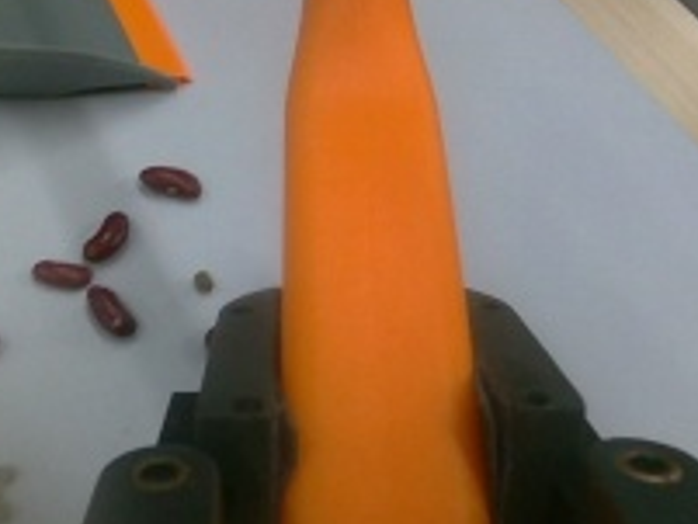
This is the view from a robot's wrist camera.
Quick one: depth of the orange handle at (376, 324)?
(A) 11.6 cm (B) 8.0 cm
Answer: B
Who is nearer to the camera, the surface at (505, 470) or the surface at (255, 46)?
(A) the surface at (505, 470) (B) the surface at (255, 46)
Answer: A
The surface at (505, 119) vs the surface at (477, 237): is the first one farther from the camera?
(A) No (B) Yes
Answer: B
